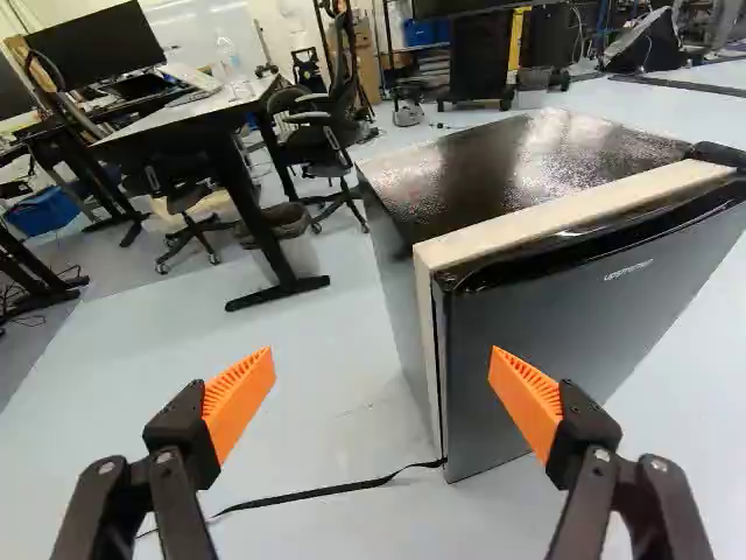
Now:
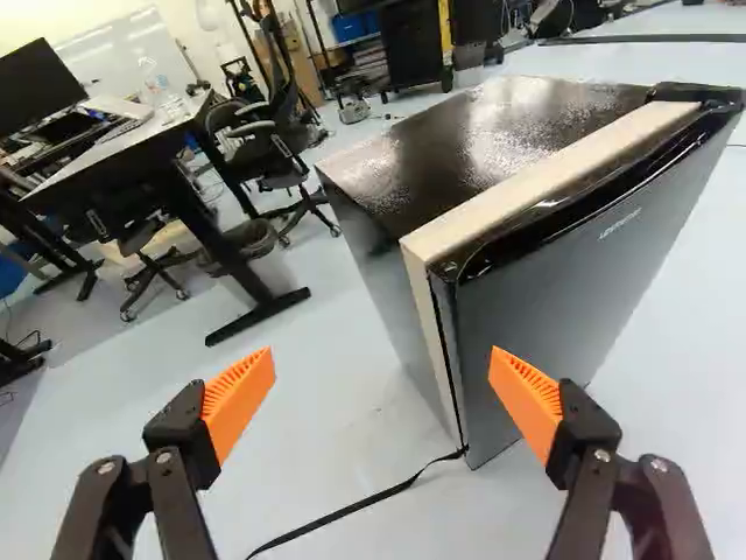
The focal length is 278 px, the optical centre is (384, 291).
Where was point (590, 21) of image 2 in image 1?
[667, 63]
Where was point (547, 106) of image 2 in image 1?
[591, 144]
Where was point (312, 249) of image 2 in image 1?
[341, 240]
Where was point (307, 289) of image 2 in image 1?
[327, 278]
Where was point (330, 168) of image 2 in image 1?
[367, 168]
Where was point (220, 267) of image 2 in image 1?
[253, 241]
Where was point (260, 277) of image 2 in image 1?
[287, 257]
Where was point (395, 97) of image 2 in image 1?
[452, 107]
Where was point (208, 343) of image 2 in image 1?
[227, 308]
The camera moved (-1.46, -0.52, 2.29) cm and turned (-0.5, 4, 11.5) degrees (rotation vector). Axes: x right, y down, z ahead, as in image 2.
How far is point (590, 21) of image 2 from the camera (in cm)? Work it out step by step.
Match in image 1: (667, 63)
Lens distortion: too large to triangulate
Estimated depth: about 362.0 cm
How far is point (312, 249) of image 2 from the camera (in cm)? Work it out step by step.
Match in image 1: (341, 240)
Lens distortion: small
Corrected for the turn = (341, 240) rotated by (0.5, -4, -11.5) degrees = (311, 248)
Shift in x = 311 - 312 = -1 px, too small to triangulate
Estimated depth: about 175.9 cm
